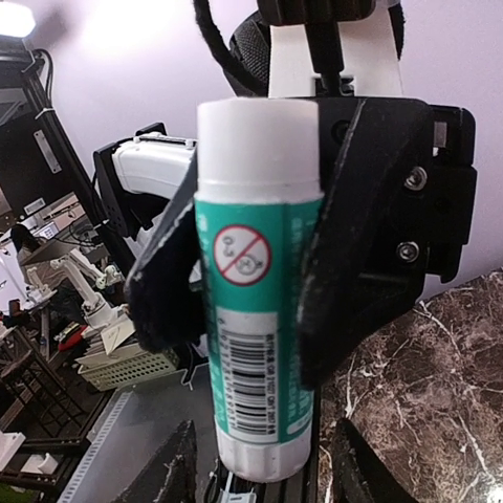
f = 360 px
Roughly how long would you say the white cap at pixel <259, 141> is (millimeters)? 20 mm
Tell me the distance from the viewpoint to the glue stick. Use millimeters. 54 mm
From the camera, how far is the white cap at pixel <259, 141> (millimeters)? 52 mm
